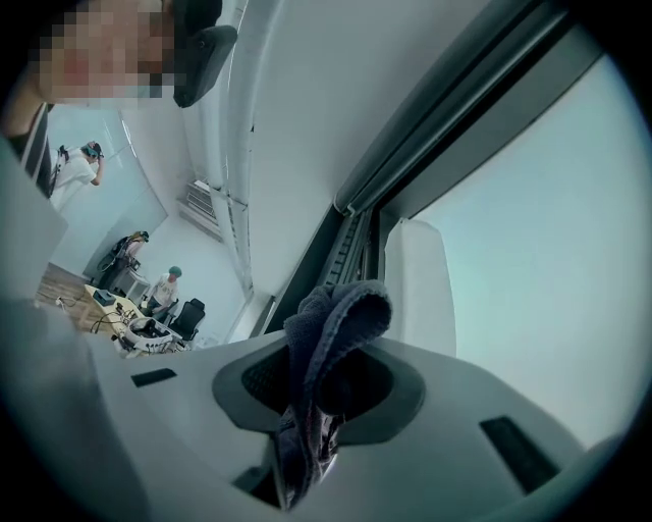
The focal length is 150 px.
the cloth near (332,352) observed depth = 7.3 centimetres.
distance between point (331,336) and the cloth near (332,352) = 0.9 centimetres.
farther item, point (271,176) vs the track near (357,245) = Point (271,176).
